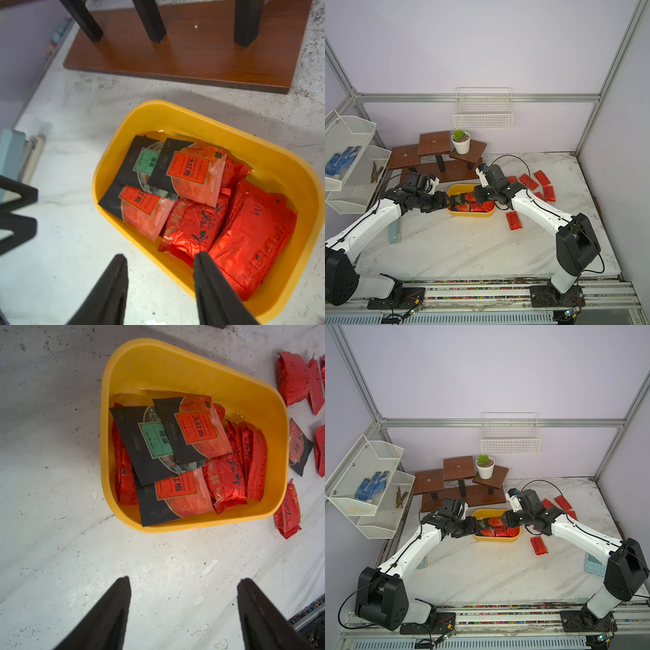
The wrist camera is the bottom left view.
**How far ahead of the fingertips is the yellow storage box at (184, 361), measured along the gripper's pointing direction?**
About 152 mm.

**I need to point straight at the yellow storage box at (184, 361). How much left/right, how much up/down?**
Left: 2 mm and up: 109 mm.

